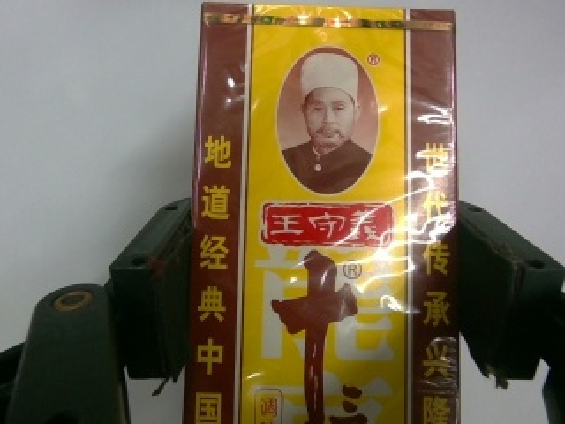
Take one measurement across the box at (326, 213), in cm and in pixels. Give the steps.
Physical size ≈ 5.4 cm
Edge pixels: (193, 213), (454, 213)
Size in pixels = 454 - 193 = 261 px
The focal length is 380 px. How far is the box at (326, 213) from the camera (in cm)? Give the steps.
Depth = focal length × physical size / size in pixels = 380 × 5.4 / 261 = 7.9 cm
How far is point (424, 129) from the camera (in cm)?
8.1
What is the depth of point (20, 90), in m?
0.16
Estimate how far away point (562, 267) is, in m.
0.06
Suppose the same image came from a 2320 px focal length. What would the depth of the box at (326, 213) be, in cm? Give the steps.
Depth = focal length × physical size / size in pixels = 2320 × 5.4 / 261 = 48.0 cm
